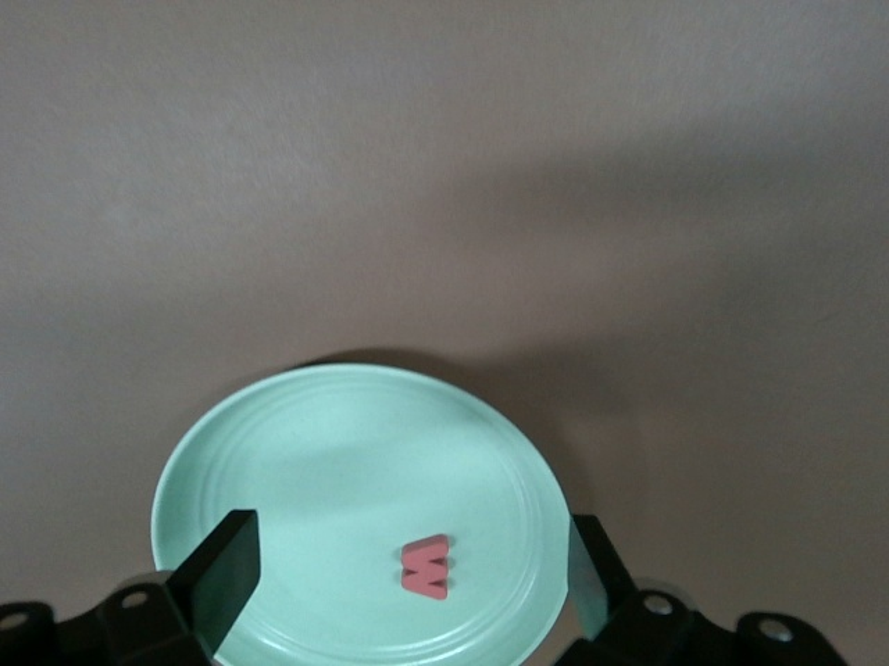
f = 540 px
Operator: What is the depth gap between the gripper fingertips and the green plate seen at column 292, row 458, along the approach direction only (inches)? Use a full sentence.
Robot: In the pointing direction, the distance still to close between the jaws and the green plate seen at column 292, row 458 is 3.9 inches.
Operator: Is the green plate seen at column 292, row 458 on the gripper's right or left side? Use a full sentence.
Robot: With respect to the fingers, the green plate seen at column 292, row 458 is located on the left.
